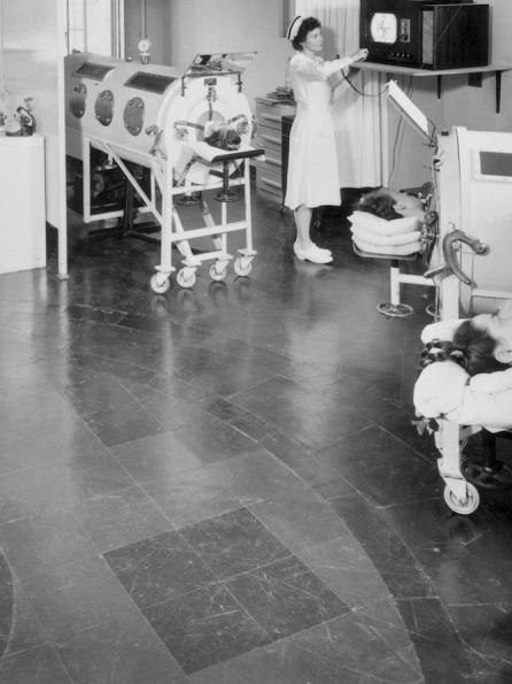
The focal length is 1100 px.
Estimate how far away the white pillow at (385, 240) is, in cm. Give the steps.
Opposite edges: (352, 240), (420, 241)
Real size ≈ 25.7 cm
Size in pixels = √((420 - 352)² + (241 - 240)²) = 68 px
Distance = focal length · real size / size in pixels = 1100 · 25.7 / 68 = 415.7 cm
